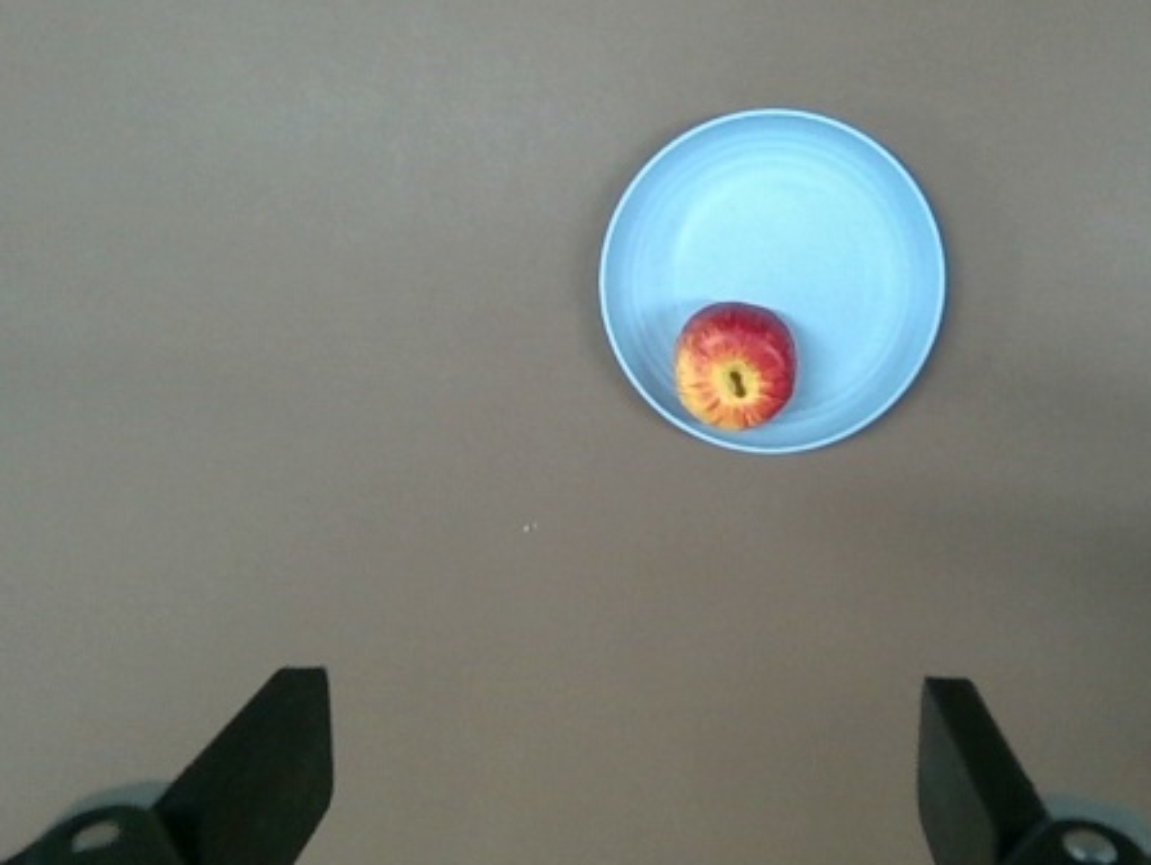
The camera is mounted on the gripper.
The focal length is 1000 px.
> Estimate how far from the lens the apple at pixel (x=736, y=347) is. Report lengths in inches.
Maybe 21.5 in.
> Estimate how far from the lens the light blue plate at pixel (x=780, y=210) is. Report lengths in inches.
Maybe 23.3 in.
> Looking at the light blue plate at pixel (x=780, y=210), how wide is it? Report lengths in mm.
Something like 199 mm.
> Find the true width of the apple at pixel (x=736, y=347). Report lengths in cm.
roughly 6.7 cm
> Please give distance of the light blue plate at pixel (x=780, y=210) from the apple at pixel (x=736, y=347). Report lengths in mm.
They're about 98 mm apart.
